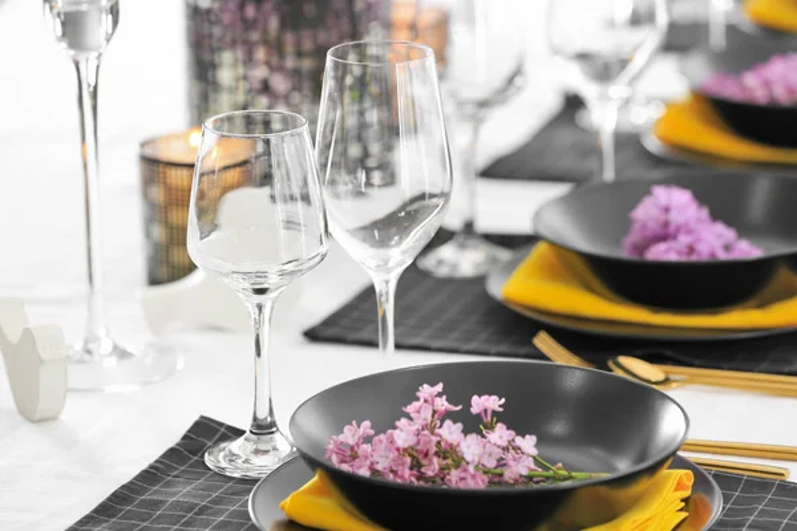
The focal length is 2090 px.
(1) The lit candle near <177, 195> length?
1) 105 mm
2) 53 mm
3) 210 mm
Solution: 1
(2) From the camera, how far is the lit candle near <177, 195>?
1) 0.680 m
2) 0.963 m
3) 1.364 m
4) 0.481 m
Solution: 3
